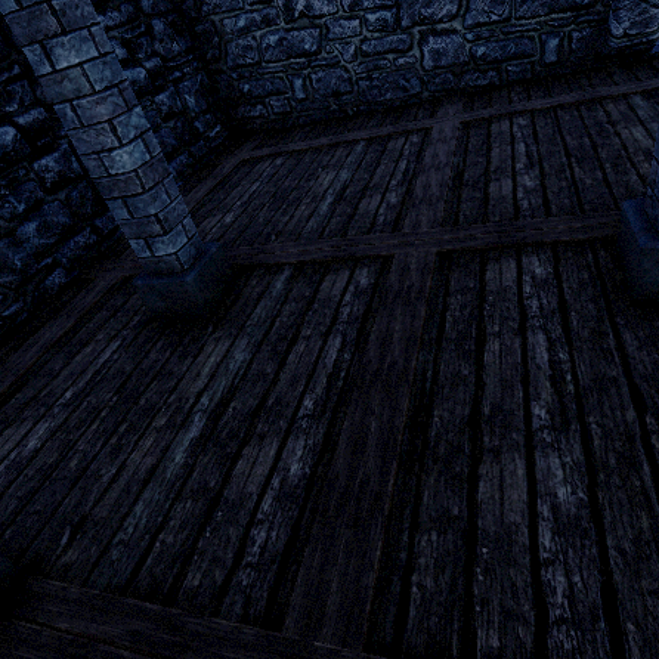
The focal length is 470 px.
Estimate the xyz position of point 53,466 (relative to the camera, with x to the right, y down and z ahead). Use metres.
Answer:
(-1.62, 0.80, 2.76)

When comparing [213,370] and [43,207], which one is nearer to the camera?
[213,370]

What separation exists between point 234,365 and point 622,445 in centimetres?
217

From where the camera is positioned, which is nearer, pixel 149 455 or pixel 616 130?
pixel 149 455

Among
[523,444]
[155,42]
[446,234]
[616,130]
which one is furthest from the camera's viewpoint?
[155,42]

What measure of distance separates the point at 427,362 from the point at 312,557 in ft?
4.03

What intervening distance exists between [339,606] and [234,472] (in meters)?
0.89

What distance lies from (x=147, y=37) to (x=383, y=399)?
6084 mm

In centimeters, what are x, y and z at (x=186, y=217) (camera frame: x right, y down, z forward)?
(-105, -82, 347)

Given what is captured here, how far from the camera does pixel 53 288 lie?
4562 mm

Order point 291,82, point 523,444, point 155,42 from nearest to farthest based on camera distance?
point 523,444
point 155,42
point 291,82

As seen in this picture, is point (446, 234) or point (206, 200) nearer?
point (446, 234)

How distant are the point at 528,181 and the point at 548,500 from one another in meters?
3.09

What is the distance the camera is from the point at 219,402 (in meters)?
2.83

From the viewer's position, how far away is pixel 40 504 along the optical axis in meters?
2.54

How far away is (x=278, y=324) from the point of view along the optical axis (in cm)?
333

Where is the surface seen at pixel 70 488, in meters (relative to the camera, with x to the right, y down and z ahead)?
(-1.43, 0.88, 2.59)

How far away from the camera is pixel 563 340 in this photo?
8.38ft

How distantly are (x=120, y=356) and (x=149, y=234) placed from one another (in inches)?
37.1

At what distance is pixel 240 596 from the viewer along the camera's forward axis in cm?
189

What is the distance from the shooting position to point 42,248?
448 cm

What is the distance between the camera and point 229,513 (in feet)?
7.24

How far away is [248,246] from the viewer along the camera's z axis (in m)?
4.49
